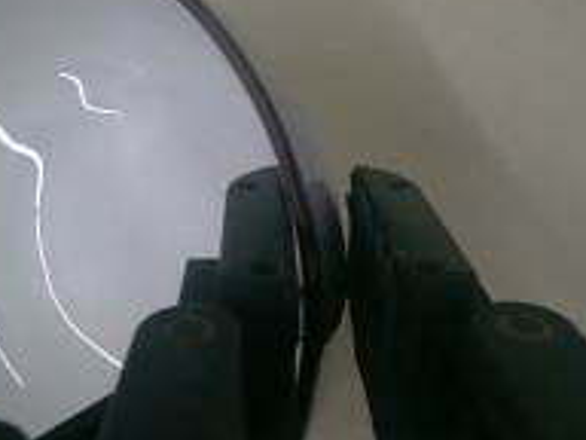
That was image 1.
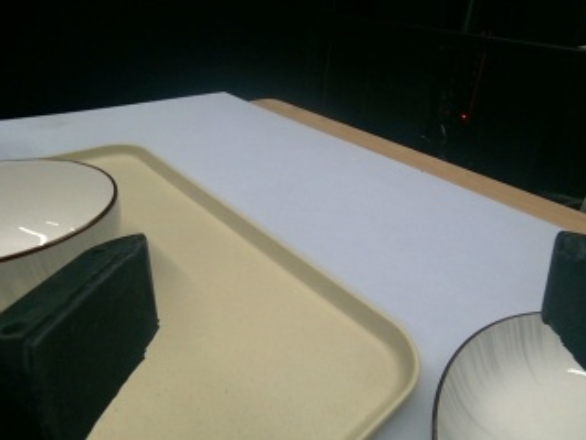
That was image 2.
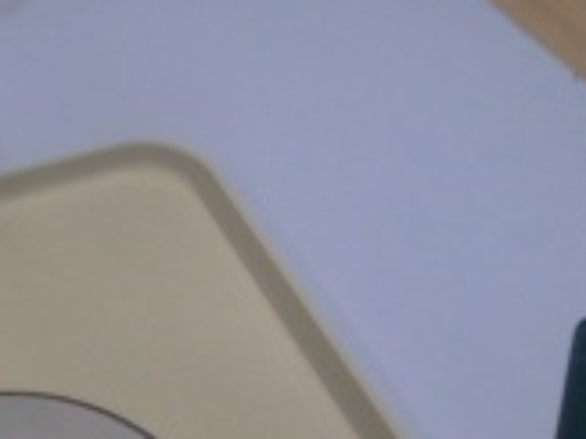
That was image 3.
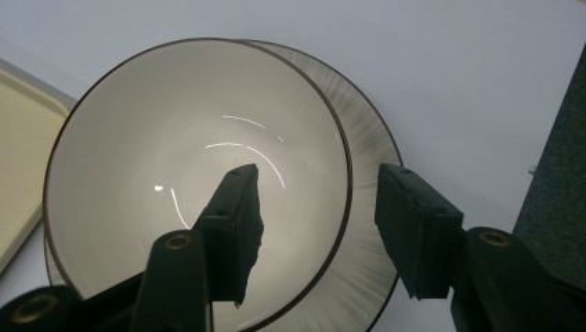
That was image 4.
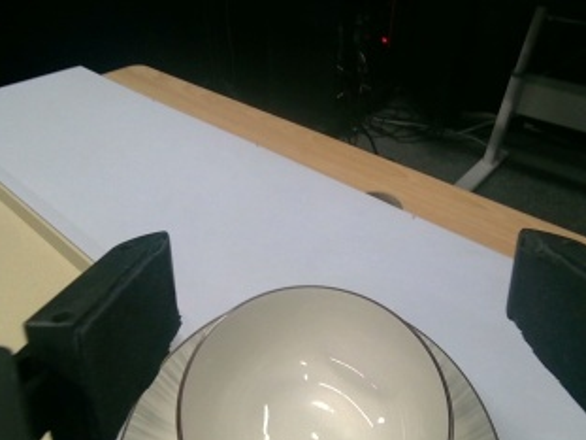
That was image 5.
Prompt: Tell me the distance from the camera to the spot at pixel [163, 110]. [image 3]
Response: 38 cm

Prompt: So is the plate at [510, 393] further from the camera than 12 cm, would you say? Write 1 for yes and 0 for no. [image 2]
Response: 1

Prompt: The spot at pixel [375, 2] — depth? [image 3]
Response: 48 cm

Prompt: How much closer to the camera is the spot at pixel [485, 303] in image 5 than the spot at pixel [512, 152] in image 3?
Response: 11 cm

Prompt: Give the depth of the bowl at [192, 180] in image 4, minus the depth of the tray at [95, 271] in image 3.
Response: -12 cm

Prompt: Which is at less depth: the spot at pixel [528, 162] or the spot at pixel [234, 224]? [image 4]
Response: The spot at pixel [234, 224]

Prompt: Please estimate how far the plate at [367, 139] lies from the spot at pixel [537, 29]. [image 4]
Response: 15 cm

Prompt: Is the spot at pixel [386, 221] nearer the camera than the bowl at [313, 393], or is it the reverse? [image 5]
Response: The bowl at [313, 393]

